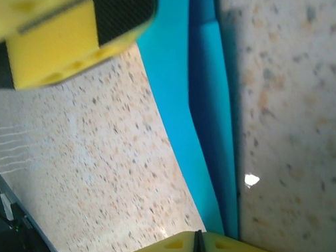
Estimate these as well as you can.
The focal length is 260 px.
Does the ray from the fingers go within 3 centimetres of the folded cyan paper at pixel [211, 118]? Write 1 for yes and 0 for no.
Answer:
0
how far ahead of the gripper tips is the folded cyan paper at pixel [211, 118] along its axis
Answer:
0.5 centimetres
